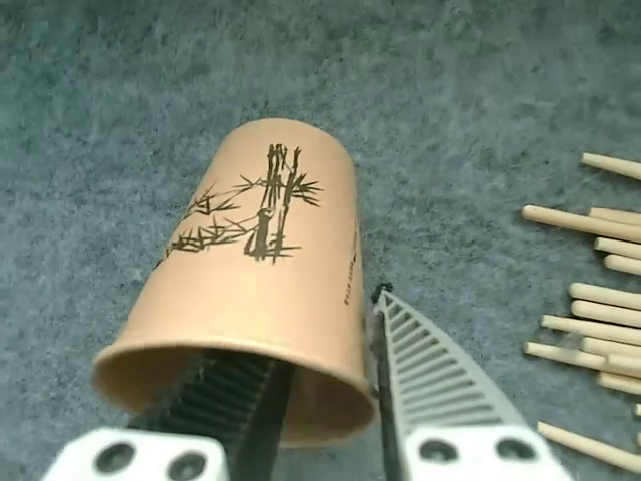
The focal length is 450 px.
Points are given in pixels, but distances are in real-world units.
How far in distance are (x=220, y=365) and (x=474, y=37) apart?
0.525 feet

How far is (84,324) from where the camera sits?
20.3 cm

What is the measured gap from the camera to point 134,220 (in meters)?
0.202

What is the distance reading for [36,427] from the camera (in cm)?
20.4

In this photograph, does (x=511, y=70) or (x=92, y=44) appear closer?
(x=511, y=70)

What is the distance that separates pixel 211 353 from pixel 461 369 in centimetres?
5.6

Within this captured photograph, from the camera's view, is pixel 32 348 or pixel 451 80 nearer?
pixel 451 80

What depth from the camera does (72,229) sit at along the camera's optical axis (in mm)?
207

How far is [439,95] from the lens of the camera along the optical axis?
0.183 meters

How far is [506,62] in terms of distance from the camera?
0.590ft

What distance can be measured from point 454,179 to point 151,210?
5.13 inches

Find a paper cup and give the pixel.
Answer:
(262,252)

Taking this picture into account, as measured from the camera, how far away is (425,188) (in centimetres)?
18.2

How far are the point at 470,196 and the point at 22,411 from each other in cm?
21.9

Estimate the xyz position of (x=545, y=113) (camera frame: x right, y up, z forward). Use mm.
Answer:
(87, 49, 176)

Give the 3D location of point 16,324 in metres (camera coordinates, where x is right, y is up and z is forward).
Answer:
(-0.140, -0.038, 0.209)

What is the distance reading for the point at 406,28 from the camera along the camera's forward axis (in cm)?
18.7
